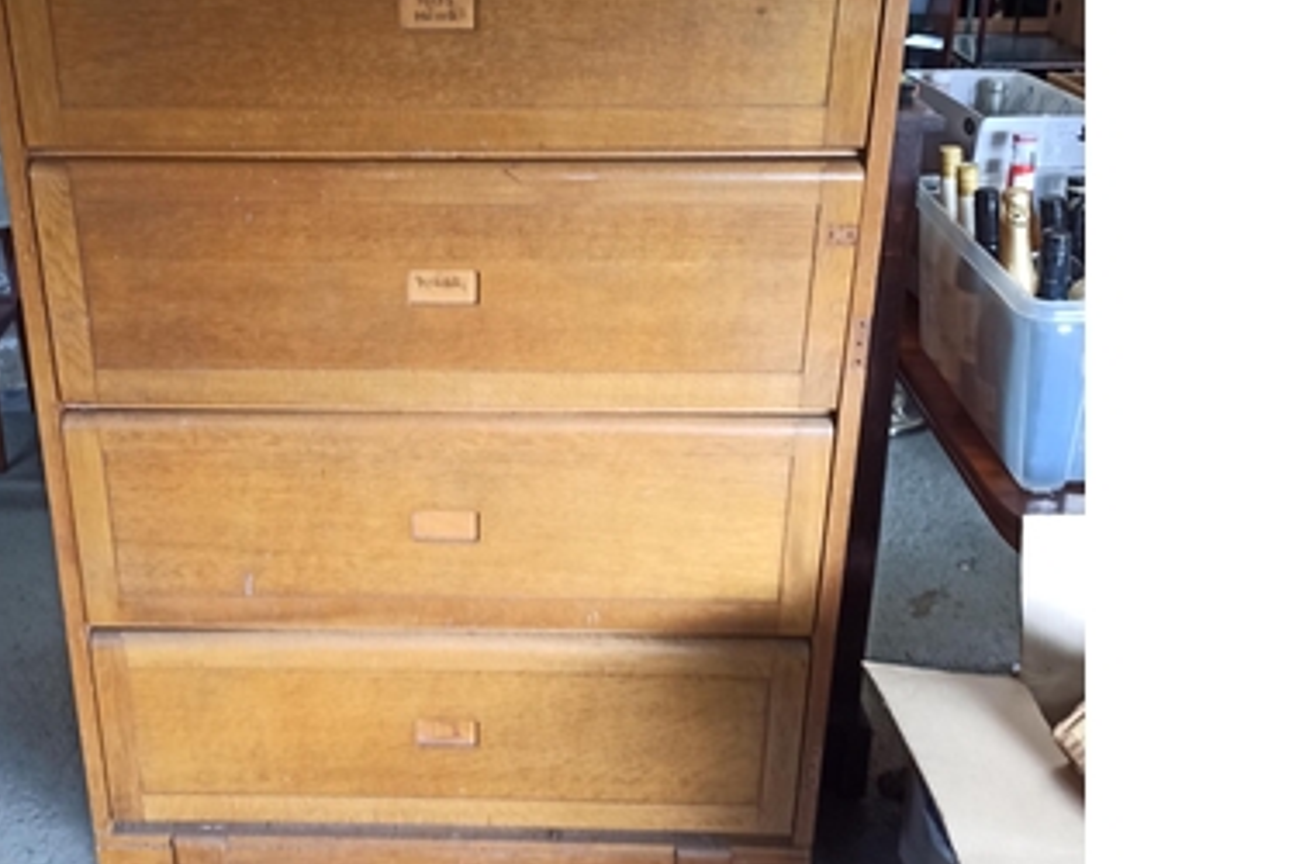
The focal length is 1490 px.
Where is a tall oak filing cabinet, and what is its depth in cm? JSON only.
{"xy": [454, 143], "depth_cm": 147.4}
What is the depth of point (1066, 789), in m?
1.38
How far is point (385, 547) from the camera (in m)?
1.64
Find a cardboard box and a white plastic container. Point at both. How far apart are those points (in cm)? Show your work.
Cardboard box: at (1017, 779), depth ≈ 138.7 cm
White plastic container: at (1003, 350), depth ≈ 163.7 cm
Difference across the image ≈ 38.8 cm
Depth difference = 163.7 - 138.7 = 25.0 cm
Total distance = √(difference across the image² + depth difference²) = √(38.8² + 25.0²) = 46.2 cm
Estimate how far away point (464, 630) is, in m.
1.68
